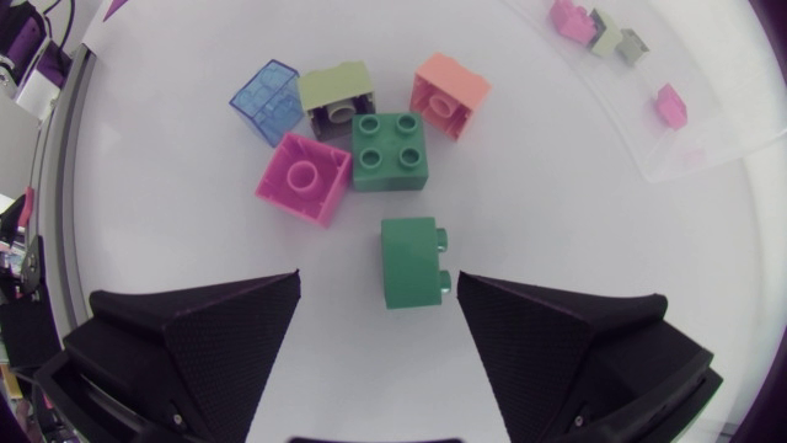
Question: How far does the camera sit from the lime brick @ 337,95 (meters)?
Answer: The lime brick @ 337,95 sits about 0.110m away.

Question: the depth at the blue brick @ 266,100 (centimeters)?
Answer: About 11.3cm from the camera.

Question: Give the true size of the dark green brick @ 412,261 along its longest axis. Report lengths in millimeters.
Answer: It measures roughly 31mm.

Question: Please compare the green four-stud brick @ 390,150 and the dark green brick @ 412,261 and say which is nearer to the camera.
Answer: I'd say the dark green brick.

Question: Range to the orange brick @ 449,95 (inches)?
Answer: Approximately 4.4in.

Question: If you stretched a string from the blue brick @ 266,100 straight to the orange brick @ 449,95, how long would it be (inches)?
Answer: Around 3.2in, point to point.

